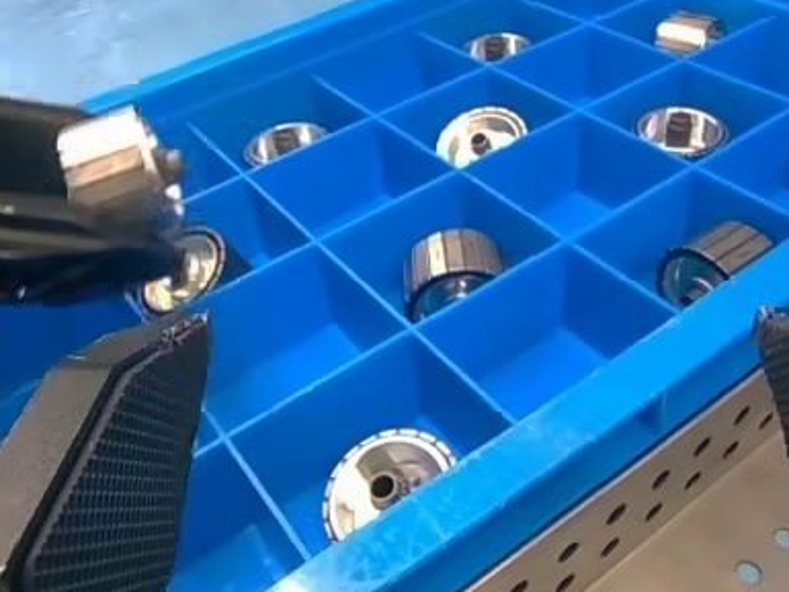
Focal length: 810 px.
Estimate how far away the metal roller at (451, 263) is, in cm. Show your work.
Actual span ≈ 3.3 cm
Edge pixels: (405, 288), (492, 242)
Span in the image = √((492 - 405)² + (288 - 242)²) = 98 px
Distance = focal length · actual span / span in the image = 810 · 3.3 / 98 = 27.3 cm
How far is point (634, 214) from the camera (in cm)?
26.6
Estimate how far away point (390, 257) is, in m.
0.28
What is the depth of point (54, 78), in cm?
54.0
